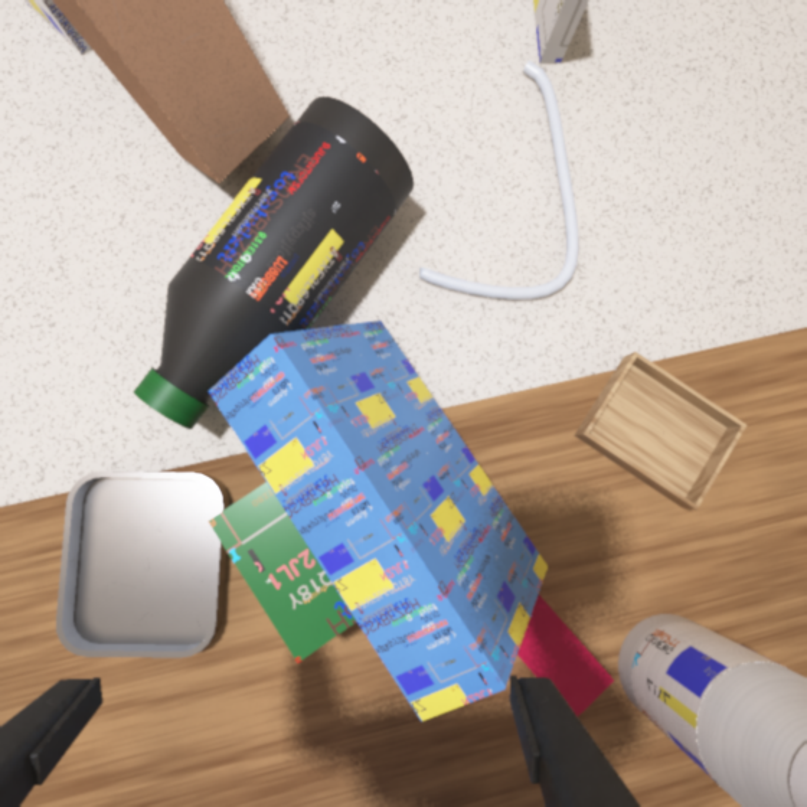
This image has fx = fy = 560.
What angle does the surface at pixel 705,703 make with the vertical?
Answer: 0 deg
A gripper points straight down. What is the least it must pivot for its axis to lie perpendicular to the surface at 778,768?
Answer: 62 deg
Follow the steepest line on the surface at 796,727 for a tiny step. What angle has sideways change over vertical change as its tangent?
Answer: 28 deg
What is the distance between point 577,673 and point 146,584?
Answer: 20.7 centimetres
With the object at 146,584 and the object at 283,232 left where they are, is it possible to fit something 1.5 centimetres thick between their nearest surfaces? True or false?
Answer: true
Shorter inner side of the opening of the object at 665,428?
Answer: 4.6 centimetres
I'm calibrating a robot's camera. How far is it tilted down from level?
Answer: 83 deg
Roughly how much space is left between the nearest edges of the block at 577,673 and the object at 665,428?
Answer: 7.6 centimetres
